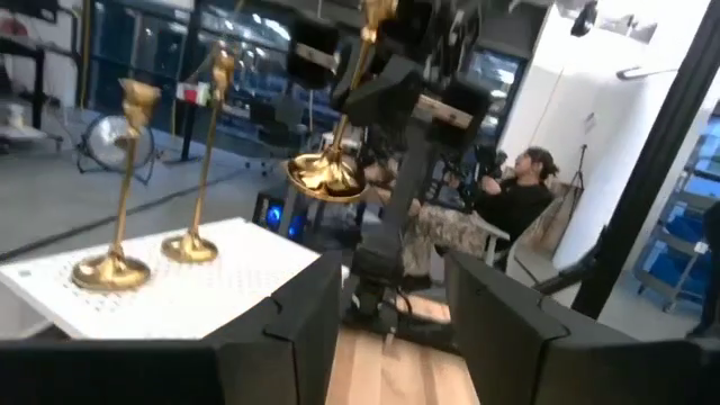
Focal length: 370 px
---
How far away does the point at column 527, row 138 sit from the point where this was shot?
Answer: Maybe 4.05 m.
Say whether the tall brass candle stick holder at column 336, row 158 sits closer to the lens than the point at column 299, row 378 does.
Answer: no
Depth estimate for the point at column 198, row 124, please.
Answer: I'd estimate 4.58 m.
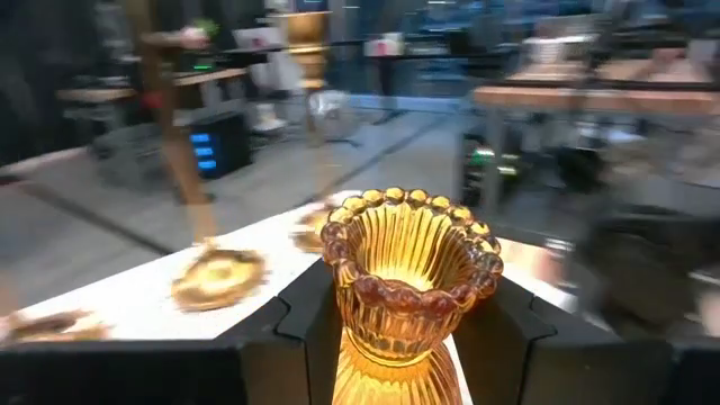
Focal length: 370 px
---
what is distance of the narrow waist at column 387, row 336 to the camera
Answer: It's about 0.08 m away.
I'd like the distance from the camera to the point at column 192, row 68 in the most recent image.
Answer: The point at column 192, row 68 in the most recent image sits about 3.37 m away.
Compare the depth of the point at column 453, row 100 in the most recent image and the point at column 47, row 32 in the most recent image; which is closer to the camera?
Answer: The point at column 47, row 32 in the most recent image is nearer the lens.
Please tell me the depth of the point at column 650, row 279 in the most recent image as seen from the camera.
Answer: Approximately 0.27 m.
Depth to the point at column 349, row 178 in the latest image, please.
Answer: Roughly 3.02 m from the viewpoint.
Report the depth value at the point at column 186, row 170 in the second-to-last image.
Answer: Maybe 4.24 m.
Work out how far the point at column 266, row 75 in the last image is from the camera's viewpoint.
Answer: 4.07 m or so.
